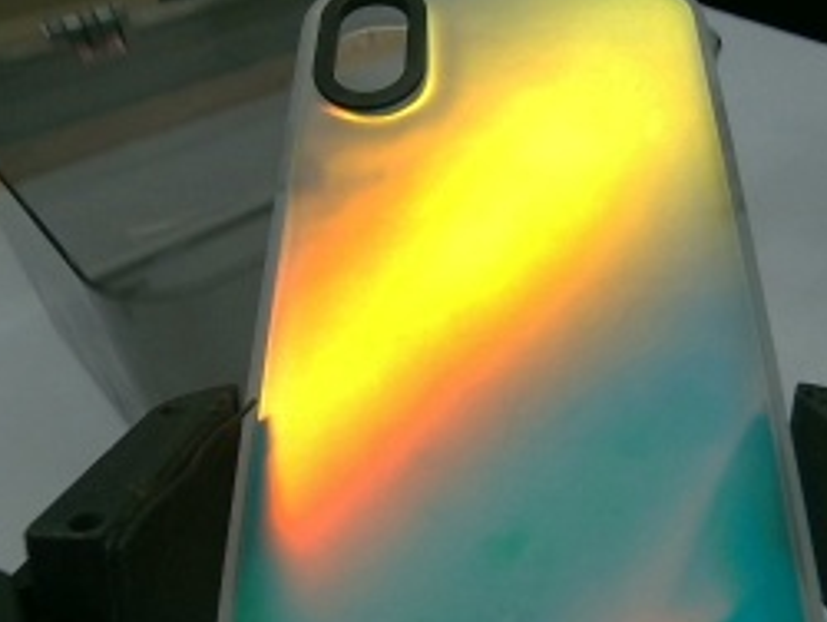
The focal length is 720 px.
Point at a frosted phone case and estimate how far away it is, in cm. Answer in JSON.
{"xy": [517, 617], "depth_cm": 7.6}
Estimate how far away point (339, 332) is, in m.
0.09
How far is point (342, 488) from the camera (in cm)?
8.3
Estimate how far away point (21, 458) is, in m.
0.25
